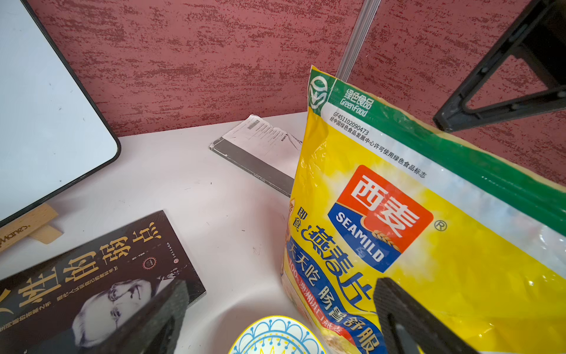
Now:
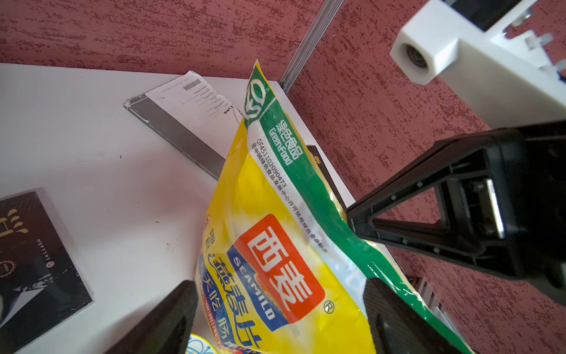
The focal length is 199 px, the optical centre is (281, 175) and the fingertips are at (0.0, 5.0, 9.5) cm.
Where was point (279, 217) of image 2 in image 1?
[369, 164]
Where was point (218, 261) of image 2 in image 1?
[315, 230]
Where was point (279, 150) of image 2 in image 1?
[353, 109]
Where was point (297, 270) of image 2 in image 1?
[399, 202]
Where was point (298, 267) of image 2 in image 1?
[400, 200]
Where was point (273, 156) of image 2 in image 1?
[350, 116]
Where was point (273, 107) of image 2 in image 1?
[337, 86]
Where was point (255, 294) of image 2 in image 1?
[360, 243]
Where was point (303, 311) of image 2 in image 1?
[414, 234]
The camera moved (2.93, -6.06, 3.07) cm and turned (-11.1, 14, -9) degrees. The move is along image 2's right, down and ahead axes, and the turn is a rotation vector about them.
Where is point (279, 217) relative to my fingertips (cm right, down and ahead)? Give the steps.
Match in image 1: (369, 164)
Lens distortion: small
Without the rotation = (369, 164) rotated by (11.1, -14, 9) degrees = (320, 136)
Shift in y = 136 - 217 = -81 px
Pixels from centre = 136 - 175 = -39 px
Depth = (focal length * move down - pixels from centre * move ahead) / shift = (199 * (-6.06) - (-39) * 3.07) / (-81) = (-1205.94 - (-119.73)) / (-81) = -1086.21 / (-81) = 13.4 cm
Right of the camera: about -0.1 cm
Down from the camera: about 2.7 cm
From the fingertips = (right, down, depth) - fingertips = (-0.1, 2.7, 13.4) - (0.0, 5.0, 9.5) = (-0.1, -2.3, 3.9) cm
Would closing now pinch that exact spot? no
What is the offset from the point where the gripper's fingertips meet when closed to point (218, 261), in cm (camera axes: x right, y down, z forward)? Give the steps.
Match in image 1: (315, 230)
Lens distortion: small
Without the rotation = (315, 230) rotated by (11.1, -14, 9) degrees = (260, 191)
Shift in y = 191 - 261 = -70 px
Pixels from centre = 191 - 175 = 16 px
Depth = (focal length * move down - pixels from centre * move ahead) / shift = (199 * (-6.06) - 16 * 3.07) / (-70) = (-1205.94 - 49.12) / (-70) = -1255.06 / (-70) = 17.9 cm
Right of the camera: about -5.7 cm
Down from the camera: about 7.3 cm
From the fingertips = (right, down, depth) - fingertips = (-5.7, 7.3, 17.9) - (0.0, 5.0, 9.5) = (-5.7, 2.3, 8.4) cm
Would closing now pinch that exact spot? no
